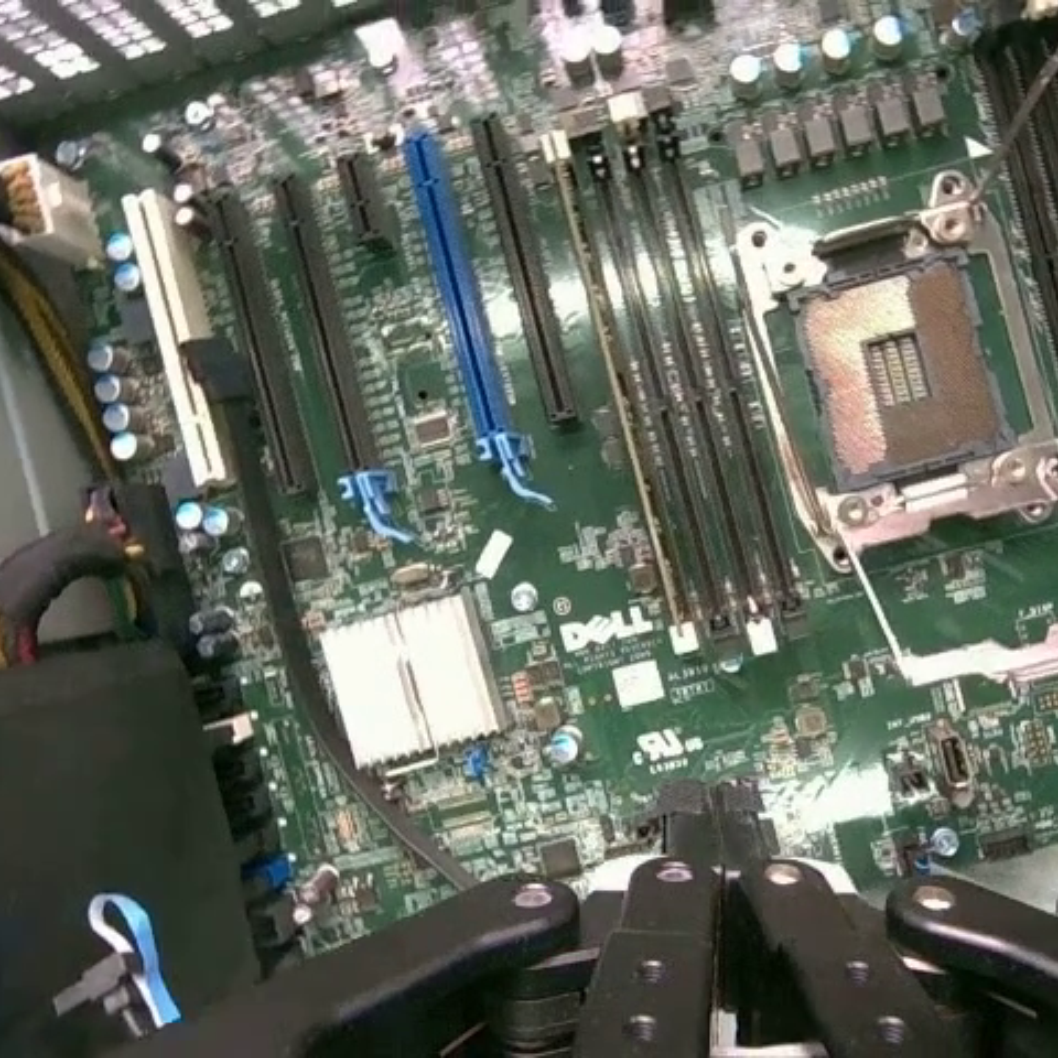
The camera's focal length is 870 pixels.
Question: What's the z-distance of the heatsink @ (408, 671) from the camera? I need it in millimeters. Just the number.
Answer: 249

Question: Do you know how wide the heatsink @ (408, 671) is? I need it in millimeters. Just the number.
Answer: 45

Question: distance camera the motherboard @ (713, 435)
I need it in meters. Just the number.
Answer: 0.247

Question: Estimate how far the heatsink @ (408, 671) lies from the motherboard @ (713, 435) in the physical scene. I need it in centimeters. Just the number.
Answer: 11.0

